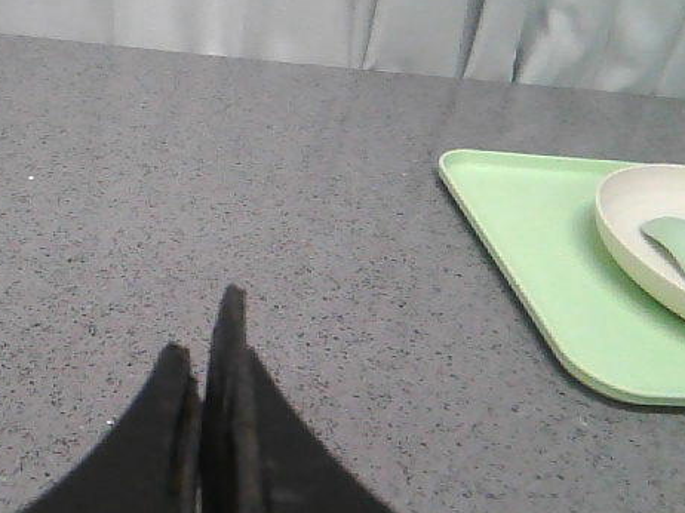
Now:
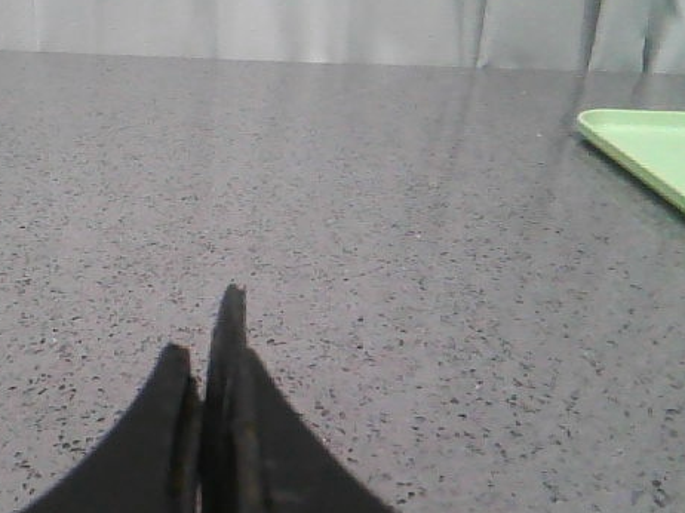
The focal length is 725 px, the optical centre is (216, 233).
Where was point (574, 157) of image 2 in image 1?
[431, 205]
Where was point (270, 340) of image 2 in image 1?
hidden
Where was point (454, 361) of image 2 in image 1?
hidden
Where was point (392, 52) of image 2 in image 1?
[285, 49]
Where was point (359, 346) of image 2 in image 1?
hidden
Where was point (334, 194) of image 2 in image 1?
[212, 254]
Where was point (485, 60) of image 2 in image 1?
[371, 62]
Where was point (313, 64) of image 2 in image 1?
[209, 57]
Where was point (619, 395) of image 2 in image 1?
[419, 507]
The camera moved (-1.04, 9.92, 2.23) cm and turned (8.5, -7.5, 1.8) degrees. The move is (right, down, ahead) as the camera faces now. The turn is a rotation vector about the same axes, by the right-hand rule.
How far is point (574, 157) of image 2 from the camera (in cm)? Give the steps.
In image 1: (431, 205)
Lens distortion: small
Without the rotation = (431, 205) rotated by (-8.5, 7.5, -1.8) degrees = (541, 306)
Shift in y = 306 - 157 = 149 px
Pixels from centre = 306 - 233 = 73 px
Depth = (focal length × move down - pixels from centre × move ahead) / shift = (725 × 9.92 - 73 × 2.23) / 149 = (7192 - 162.79) / 149 = 7029.21 / 149 = 47.2 cm
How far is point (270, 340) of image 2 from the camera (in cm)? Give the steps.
In image 1: hidden, so can't triangulate
Estimated depth ≈ 27.6 cm
